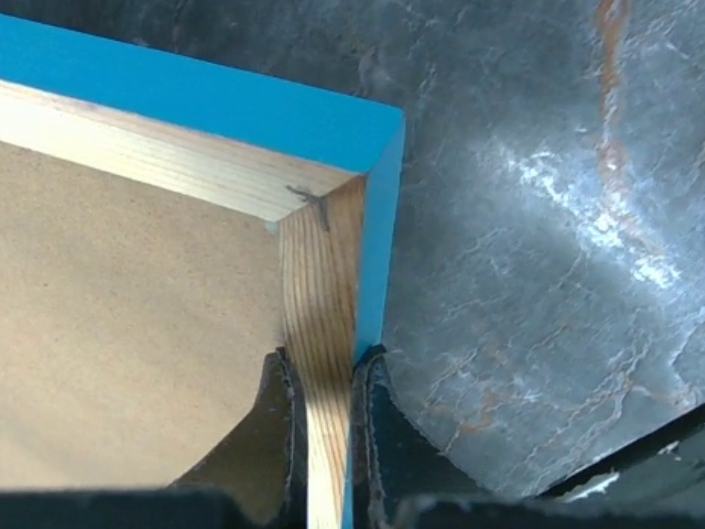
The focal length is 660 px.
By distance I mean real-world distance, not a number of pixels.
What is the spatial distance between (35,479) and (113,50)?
242mm

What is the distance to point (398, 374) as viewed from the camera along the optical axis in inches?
9.93

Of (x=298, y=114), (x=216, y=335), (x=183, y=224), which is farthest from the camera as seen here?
(x=216, y=335)

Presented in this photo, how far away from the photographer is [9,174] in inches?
5.77

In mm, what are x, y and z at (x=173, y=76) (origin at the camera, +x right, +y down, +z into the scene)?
(-31, -32, 114)

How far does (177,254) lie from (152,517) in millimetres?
115

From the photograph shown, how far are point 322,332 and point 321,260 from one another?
0.02m

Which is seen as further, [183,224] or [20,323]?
[20,323]

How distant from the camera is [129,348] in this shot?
177 millimetres

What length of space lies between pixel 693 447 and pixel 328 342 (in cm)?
16.1

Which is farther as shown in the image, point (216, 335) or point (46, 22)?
point (46, 22)

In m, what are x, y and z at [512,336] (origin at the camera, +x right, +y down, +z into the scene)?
(0.055, 0.025, 0.225)

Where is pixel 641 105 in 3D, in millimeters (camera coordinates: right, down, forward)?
(75, -41, 174)

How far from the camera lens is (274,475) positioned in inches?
3.12

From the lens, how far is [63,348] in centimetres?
19.3

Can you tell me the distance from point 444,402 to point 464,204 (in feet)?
0.28

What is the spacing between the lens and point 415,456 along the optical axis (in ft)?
0.28

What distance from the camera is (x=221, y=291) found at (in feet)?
0.47

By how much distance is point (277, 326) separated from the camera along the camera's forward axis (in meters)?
0.14

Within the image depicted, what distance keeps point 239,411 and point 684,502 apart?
0.15m

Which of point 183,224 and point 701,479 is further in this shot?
point 701,479

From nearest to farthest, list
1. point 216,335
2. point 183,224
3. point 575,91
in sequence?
point 183,224 < point 216,335 < point 575,91

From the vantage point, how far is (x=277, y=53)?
201 mm
